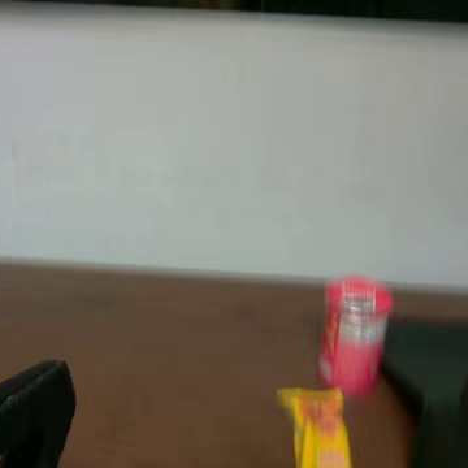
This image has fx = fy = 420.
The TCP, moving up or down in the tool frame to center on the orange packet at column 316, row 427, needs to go 9.4 inches down.
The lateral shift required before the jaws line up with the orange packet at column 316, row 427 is 1.8 inches to the right.
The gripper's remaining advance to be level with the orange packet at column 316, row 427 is 7.2 inches.
